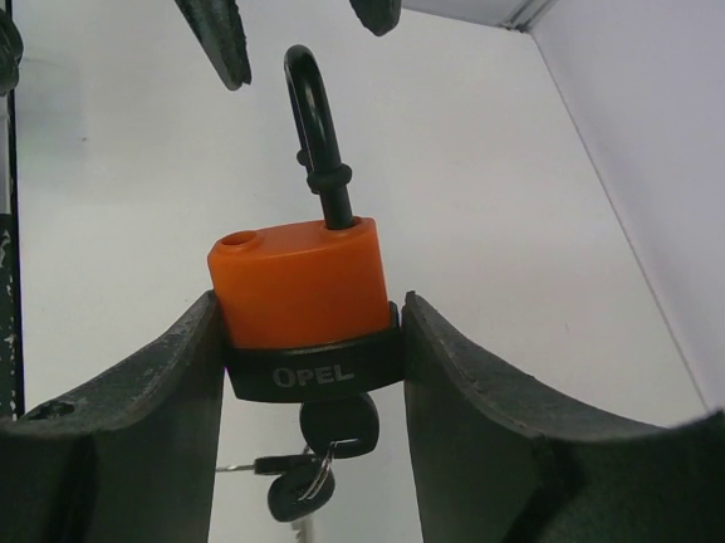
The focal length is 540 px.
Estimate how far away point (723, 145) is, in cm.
62.9
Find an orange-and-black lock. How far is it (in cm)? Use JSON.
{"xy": [298, 278], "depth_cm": 12.5}
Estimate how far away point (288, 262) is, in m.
0.12
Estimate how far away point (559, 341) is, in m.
0.58
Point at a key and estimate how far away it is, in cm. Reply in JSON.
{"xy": [339, 420], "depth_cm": 14.5}
